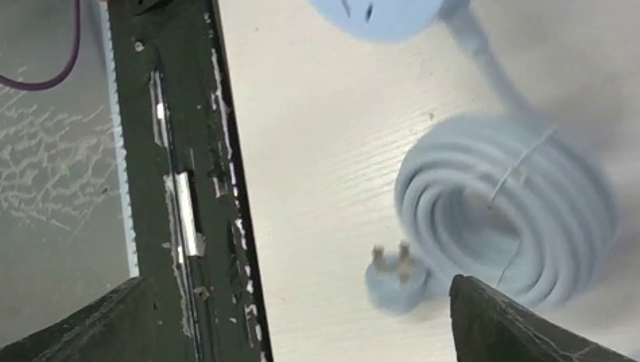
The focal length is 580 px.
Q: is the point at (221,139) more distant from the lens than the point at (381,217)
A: Yes
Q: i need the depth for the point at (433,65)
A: 37.7 cm
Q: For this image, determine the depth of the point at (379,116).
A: 39.2 cm
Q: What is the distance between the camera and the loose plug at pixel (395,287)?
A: 36.5 cm
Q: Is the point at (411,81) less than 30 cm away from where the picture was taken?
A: No
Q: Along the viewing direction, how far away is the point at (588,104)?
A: 32.5 cm
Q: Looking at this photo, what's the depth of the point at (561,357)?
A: 9.0 cm
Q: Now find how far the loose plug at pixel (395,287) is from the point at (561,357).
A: 27.8 cm
